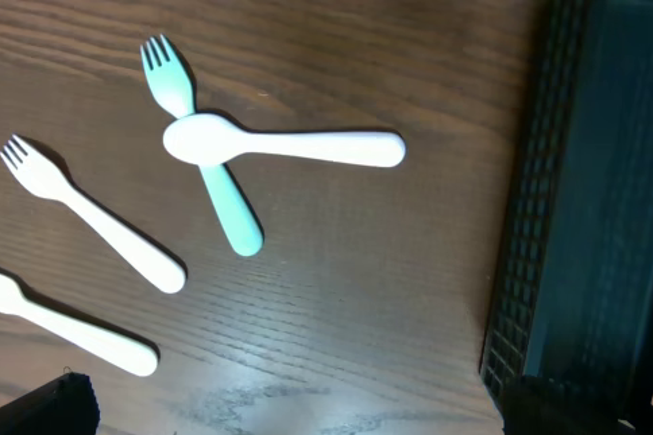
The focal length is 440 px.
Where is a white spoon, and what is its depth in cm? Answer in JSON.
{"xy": [204, 140], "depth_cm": 29.0}
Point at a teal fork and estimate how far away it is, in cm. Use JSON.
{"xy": [169, 80], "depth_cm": 28.7}
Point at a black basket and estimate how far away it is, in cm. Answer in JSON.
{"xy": [606, 300], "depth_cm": 28.4}
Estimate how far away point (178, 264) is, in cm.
30.6
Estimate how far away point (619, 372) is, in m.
0.29
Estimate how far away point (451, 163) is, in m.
0.29
